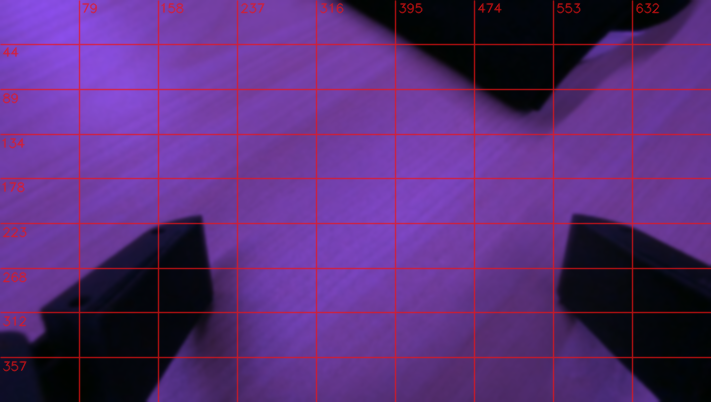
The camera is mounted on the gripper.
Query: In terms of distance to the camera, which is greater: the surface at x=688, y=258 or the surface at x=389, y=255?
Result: the surface at x=389, y=255
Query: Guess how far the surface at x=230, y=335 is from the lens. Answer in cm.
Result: 9.6cm
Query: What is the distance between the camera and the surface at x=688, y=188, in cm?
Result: 11.9cm
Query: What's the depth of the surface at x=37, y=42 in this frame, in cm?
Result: 14.5cm
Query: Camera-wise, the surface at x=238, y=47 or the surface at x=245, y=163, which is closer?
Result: the surface at x=245, y=163
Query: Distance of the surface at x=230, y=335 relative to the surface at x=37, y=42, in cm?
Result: 14.6cm
